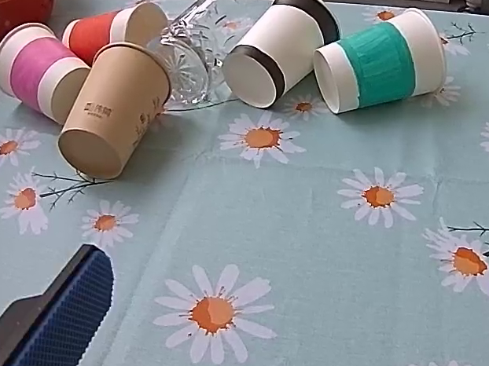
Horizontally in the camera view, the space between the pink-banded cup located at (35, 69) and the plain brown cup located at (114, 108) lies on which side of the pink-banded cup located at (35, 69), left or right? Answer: right
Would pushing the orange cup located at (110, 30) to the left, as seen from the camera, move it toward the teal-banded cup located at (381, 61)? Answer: no
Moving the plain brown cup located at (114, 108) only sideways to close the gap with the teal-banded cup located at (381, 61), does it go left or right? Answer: right
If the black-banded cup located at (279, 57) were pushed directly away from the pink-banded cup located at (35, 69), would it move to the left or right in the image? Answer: right
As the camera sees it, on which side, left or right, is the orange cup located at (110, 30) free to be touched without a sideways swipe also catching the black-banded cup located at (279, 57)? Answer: left
